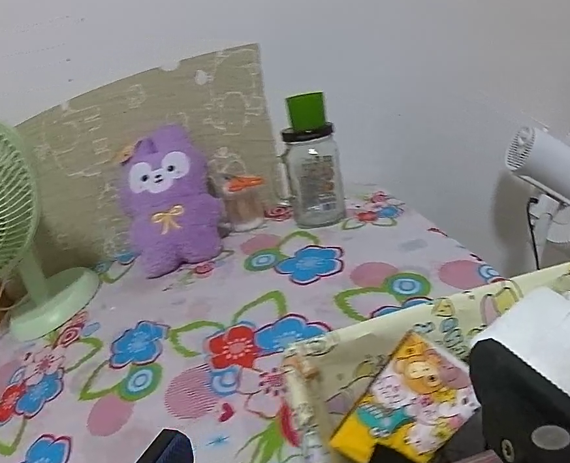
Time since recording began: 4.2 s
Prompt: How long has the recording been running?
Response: 4.2 seconds

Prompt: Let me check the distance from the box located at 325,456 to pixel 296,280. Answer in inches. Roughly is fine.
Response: 13 inches

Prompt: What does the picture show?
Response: A table with a floral cover holds a green fan, a purple plush toy, a small container, a glass jar with a green block on its lid, and a patterned bin with a colourful cartoon packet inside.

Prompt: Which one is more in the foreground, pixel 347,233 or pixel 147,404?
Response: pixel 147,404

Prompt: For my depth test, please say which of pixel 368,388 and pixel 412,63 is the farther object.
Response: pixel 412,63

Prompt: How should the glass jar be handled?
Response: Take the loose-looking green block off the lid first, then grip the jar gently around its body and keep it upright.

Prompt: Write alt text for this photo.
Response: Assorted household items on a flower-patterned tabletop against a pale wall.

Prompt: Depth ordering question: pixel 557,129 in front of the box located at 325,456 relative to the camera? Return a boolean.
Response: false

